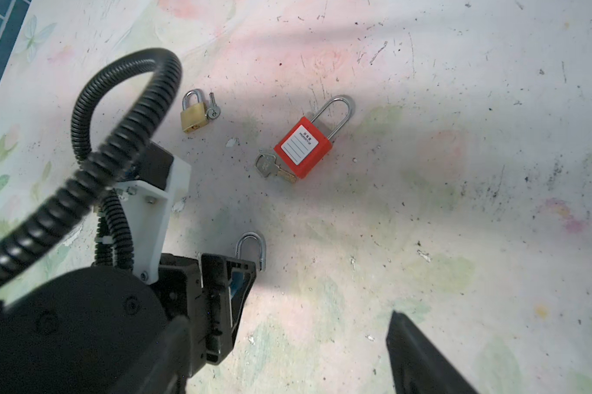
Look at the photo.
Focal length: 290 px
In image coordinates, is the red padlock near (305,148) located right or left of the brass padlock near (192,114)? Format: JSON -> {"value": "right"}
Does forward motion of 0.2 metres put the gripper's fingertips on the near side of the point level with the brass padlock near (192,114)? Format: JSON -> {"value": true}
Would advancing the gripper 0.3 metres along its pointing direction leave the fingertips short of the point level with the red padlock near (305,148)? Format: JSON -> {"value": false}
In camera-relative terms, what left/right, up/down and forward/back movement carries the brass padlock near (192,114) to the position of the silver key near (266,164)? Report lengths in meters. A rough figure will do. Use signs: + is right and up and forward. Format: JSON -> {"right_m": 0.09, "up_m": -0.06, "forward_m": -0.04}
